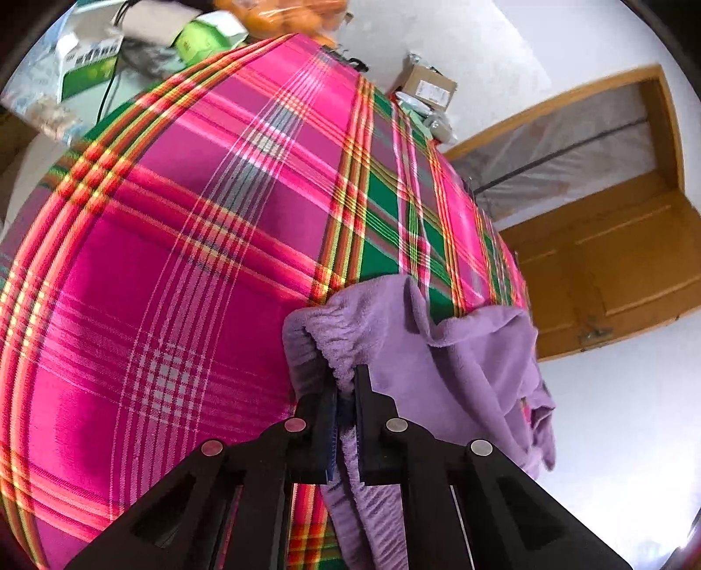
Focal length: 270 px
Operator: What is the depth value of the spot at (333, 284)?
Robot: about 15.0 cm
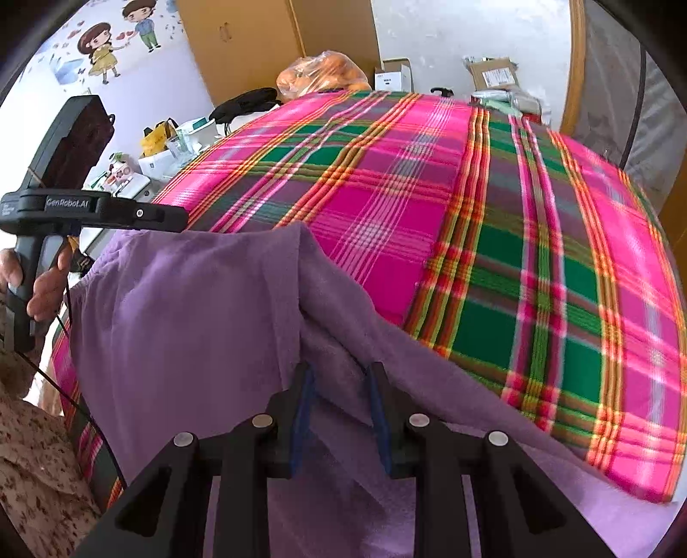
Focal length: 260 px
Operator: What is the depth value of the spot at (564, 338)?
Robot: about 13.4 cm
